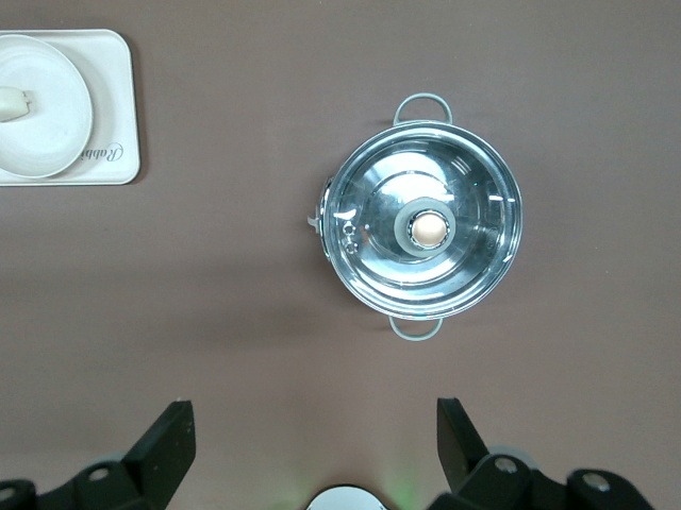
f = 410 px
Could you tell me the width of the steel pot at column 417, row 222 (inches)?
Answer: It's about 9.5in across.
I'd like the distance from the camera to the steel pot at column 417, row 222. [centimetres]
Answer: About 44.9cm from the camera.
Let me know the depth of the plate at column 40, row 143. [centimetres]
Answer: It's about 62.2cm away.
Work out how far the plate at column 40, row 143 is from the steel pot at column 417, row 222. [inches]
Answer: 23.0in
